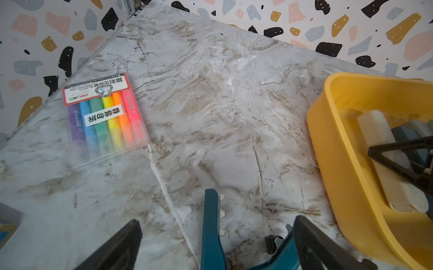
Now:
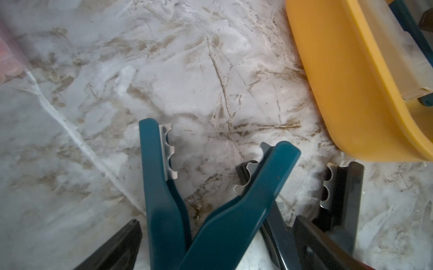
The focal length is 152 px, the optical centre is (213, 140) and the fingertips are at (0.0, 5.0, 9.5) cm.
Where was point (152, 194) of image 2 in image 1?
[207, 244]
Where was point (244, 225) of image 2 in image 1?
out of view
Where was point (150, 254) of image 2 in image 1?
out of view
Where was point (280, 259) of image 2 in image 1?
out of view
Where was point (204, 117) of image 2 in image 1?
[245, 192]
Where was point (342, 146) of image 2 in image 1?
[351, 242]
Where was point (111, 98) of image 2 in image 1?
[188, 167]
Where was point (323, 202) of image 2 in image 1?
out of view
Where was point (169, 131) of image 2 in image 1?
[222, 199]
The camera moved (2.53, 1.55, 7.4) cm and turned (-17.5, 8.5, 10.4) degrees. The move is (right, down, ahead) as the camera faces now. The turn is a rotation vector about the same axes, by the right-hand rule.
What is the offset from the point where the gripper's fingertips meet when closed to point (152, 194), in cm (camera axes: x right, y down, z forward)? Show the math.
Same point in image 1: (207, 244)
Lens distortion: small
Without the rotation = (207, 244) rotated by (17.5, -8.5, -10.4) degrees = (199, 188)
Disparity in x = 199 - 152 = 47 px
Pixels from centre = 199 - 213 = -14 px
Depth = (focal length * move right - pixels from centre * move ahead) / disparity = (152 * 2.53 - (-14) * 7.4) / 47 = (384.56 - (-103.6)) / 47 = 488.16 / 47 = 10.4 cm
Right of the camera: about -4.2 cm
Down from the camera: about 3.4 cm
From the fingertips = (right, down, depth) - fingertips = (-4.2, 3.4, 10.4) - (0.0, 5.0, 9.5) = (-4.2, -1.6, 0.9) cm
Between the fingers? no
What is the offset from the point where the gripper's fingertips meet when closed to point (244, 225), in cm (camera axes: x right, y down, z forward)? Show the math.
Same point in image 1: out of view, so can't triangulate
Estimated depth: about 9.0 cm
Right of the camera: about 1.8 cm
Down from the camera: about 4.7 cm
From the fingertips = (right, down, depth) - fingertips = (1.8, 4.7, 9.0) - (0.0, 5.0, 9.5) = (1.8, -0.3, -0.5) cm
Between the fingers? yes
